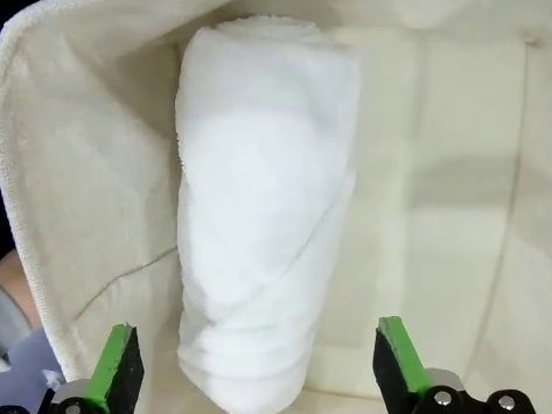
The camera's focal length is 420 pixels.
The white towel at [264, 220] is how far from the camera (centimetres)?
18.6 centimetres
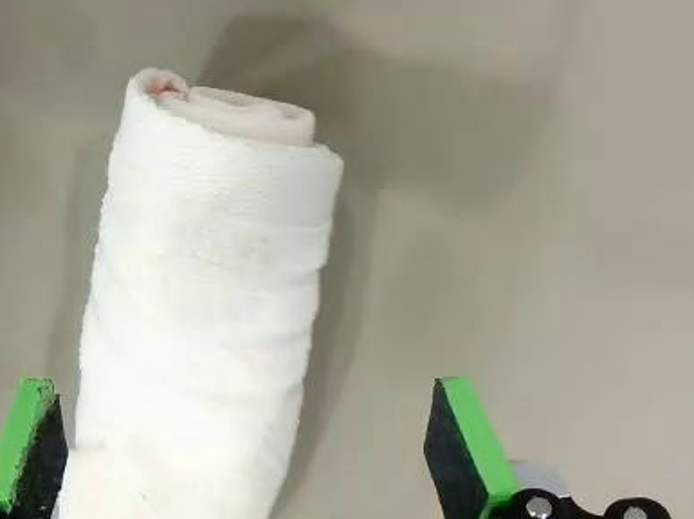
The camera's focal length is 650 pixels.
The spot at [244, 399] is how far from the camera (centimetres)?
19.3 centimetres
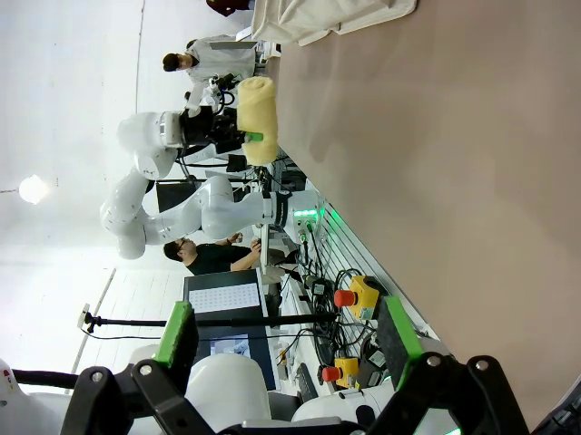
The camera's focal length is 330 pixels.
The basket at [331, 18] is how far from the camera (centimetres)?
40.5 centimetres
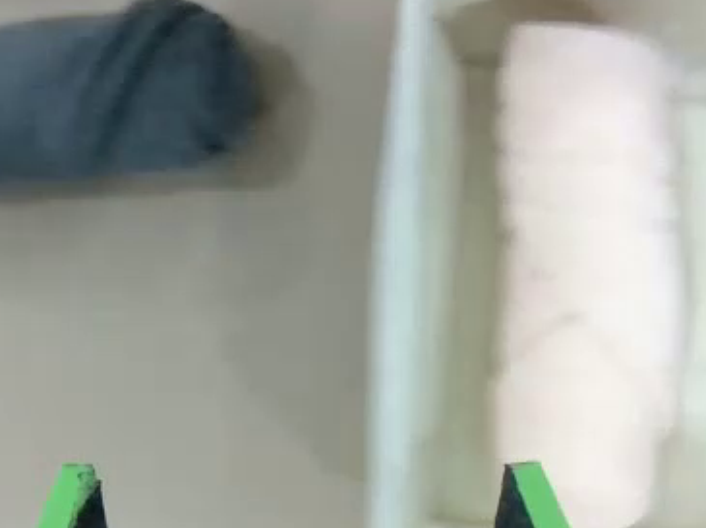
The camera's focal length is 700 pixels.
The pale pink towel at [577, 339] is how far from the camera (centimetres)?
26.8 centimetres
